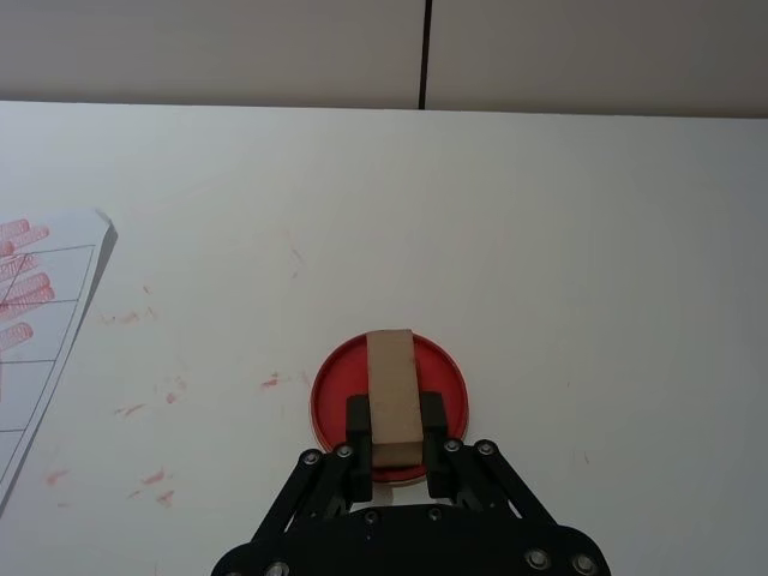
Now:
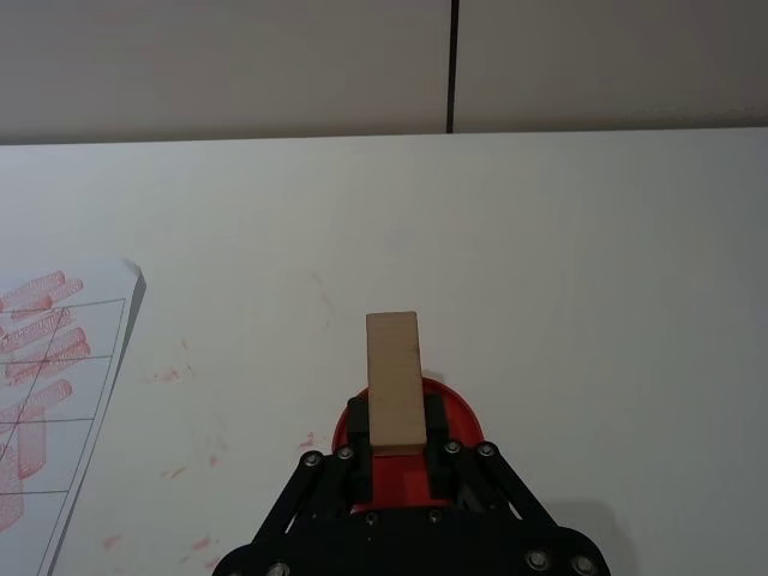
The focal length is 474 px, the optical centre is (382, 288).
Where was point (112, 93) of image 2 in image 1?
[88, 50]
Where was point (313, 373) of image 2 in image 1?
[282, 321]
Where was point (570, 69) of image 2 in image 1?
[538, 50]
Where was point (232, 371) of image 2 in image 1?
[200, 317]
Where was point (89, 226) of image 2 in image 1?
[57, 179]
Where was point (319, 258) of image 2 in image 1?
[292, 216]
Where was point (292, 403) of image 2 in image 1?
[259, 348]
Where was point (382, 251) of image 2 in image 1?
[354, 212]
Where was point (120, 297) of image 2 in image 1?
[89, 243]
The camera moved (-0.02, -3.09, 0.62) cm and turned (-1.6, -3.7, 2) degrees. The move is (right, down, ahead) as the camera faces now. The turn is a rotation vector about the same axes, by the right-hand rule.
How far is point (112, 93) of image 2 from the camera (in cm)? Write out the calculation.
Same point in image 1: (88, 50)
Lens distortion: small
Without the rotation = (88, 50) rotated by (1.6, 3.7, -2) degrees = (117, 52)
Shift in y = 52 - 93 = -41 px
Pixels from centre = 52 - 288 = -236 px
Depth = (focal length * move down - pixels from centre * move ahead) / shift = (474 * (-3.09) - (-236) * 0.62) / (-41) = (-1464.66 - (-146.32)) / (-41) = -1318.34 / (-41) = 32.2 cm
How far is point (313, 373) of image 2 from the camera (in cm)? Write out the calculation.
Same point in image 1: (282, 321)
Lens distortion: small
Without the rotation = (282, 321) rotated by (1.6, 3.7, -2) degrees = (315, 310)
Shift in y = 310 - 373 = -63 px
Pixels from centre = 310 - 288 = 22 px
Depth = (focal length * move down - pixels from centre * move ahead) / shift = (474 * (-3.09) - 22 * 0.62) / (-63) = (-1464.66 - 13.64) / (-63) = -1478.3 / (-63) = 23.5 cm
